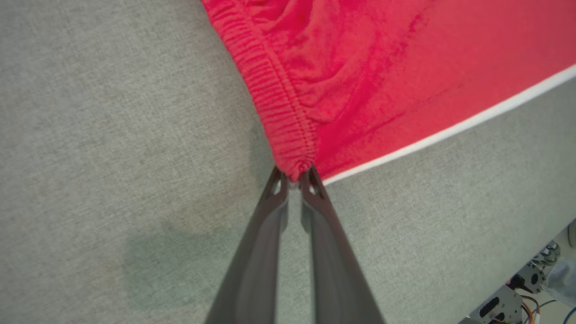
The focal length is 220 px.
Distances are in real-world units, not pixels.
What's the length of the vector from pixel (x=49, y=245) to pixel (x=526, y=190)? Roughly is fine. -> 34 centimetres
What's the length of the vector from pixel (x=428, y=274) to pixel (x=292, y=264)? Roughly is fine. -> 11 centimetres
What's the length of the vector from pixel (x=432, y=99) to pixel (x=135, y=52)? Roughly is fine. -> 18 centimetres
Range to pixel (x=428, y=274)? Roughly is fine. -> 16 centimetres
